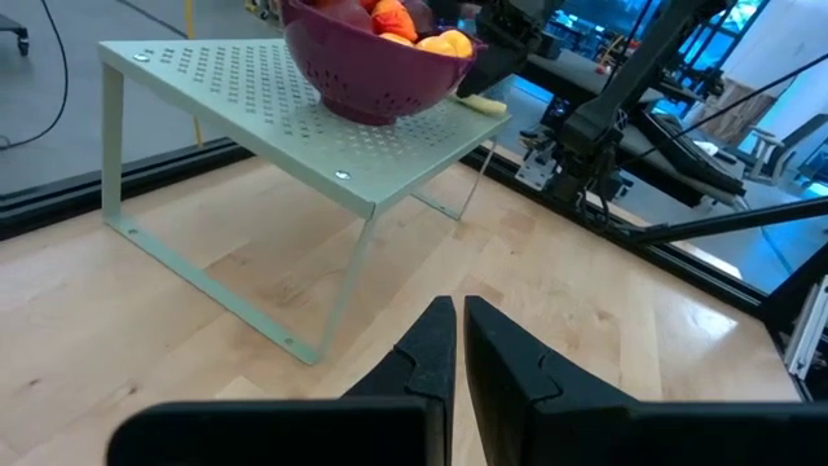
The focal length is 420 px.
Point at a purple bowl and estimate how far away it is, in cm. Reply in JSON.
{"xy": [369, 71], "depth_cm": 27.2}
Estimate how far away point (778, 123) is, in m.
3.97
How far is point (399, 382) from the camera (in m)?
0.06
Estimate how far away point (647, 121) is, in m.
1.09
